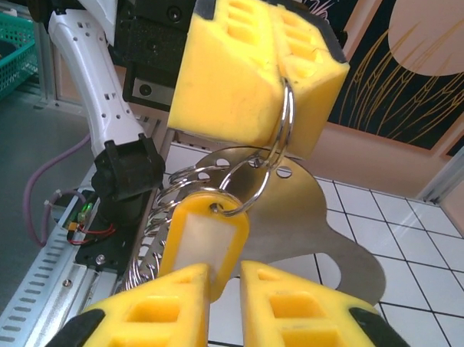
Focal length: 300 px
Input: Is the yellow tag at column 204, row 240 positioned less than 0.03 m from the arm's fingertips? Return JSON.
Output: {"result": true}
